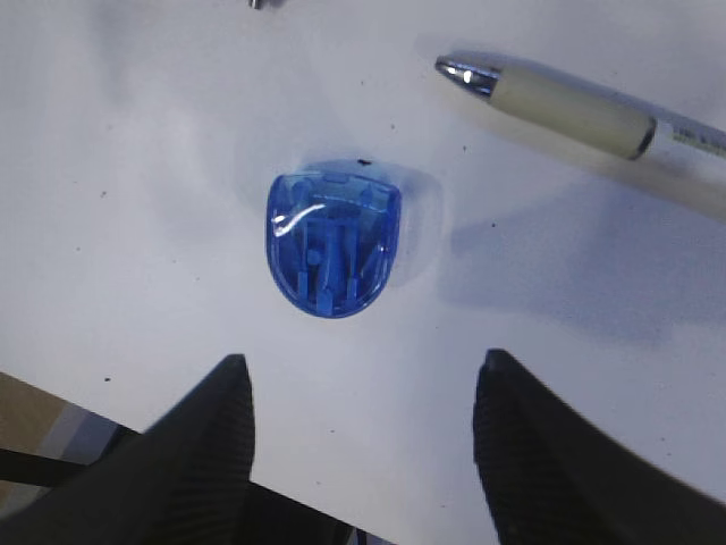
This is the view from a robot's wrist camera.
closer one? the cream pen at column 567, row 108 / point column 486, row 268 The cream pen at column 567, row 108 is the nearer one.
